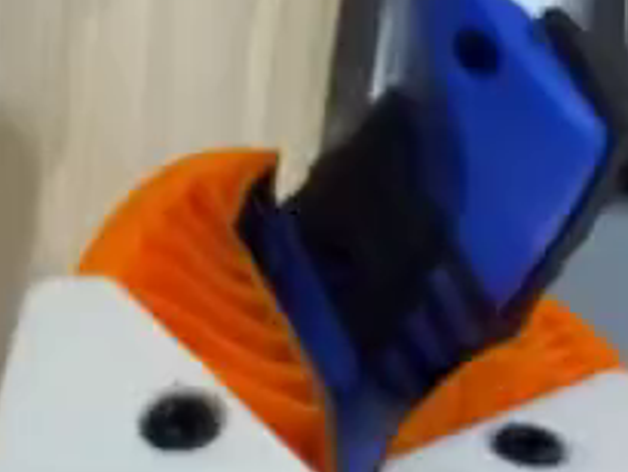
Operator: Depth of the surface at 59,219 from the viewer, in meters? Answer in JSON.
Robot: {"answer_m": 0.354}
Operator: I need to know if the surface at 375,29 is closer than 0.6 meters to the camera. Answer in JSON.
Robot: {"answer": true}
